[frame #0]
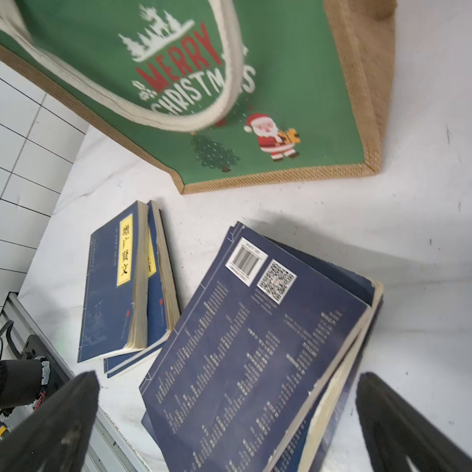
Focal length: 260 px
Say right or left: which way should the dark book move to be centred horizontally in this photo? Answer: right
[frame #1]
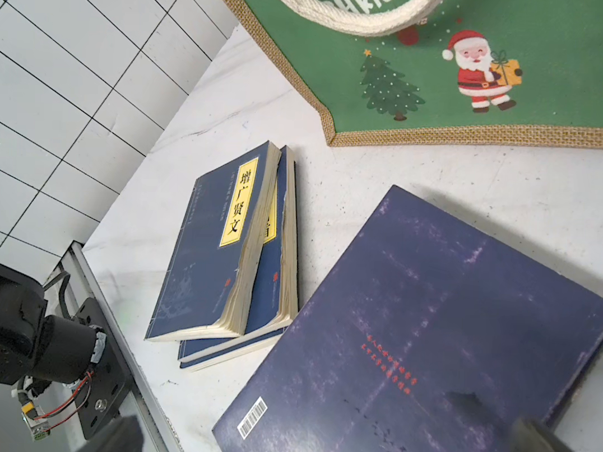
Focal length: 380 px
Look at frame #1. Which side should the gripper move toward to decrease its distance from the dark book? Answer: left
